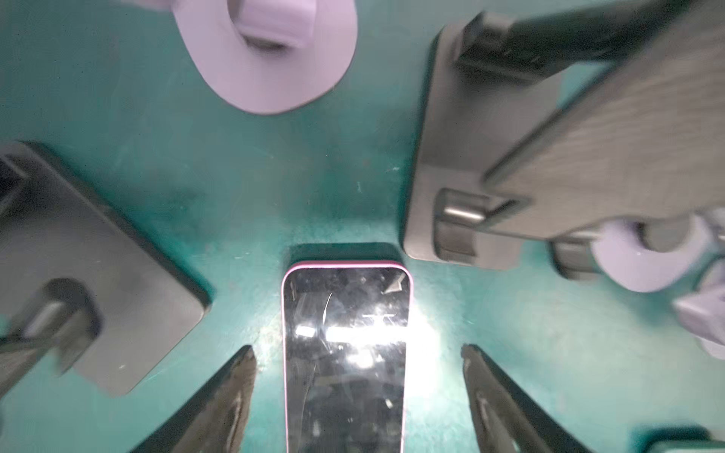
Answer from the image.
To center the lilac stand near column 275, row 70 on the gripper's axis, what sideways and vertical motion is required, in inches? 1.5 in left / 3.6 in up
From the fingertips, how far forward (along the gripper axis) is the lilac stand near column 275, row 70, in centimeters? About 8.1 cm
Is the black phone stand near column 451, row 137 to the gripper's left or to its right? Right
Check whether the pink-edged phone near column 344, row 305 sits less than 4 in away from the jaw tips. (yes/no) Yes
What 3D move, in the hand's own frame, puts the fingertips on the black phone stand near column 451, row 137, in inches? 2.0 in right / 2.5 in up / 2.9 in forward
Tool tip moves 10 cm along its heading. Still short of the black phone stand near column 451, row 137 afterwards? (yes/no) No
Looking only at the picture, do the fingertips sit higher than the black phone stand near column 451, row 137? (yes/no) No
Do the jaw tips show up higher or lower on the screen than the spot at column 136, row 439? Higher
